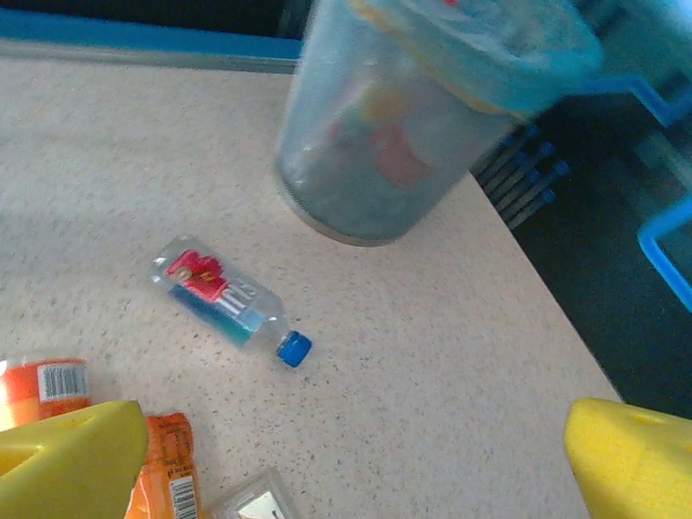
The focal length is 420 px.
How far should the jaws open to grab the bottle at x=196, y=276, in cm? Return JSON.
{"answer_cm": 5.7}
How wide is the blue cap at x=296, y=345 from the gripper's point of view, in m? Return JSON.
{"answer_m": 0.024}
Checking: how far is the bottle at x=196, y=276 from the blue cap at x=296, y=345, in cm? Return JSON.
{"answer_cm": 10.9}
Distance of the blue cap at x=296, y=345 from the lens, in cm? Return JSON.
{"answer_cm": 38.8}
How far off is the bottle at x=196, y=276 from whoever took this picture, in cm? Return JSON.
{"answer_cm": 37.2}
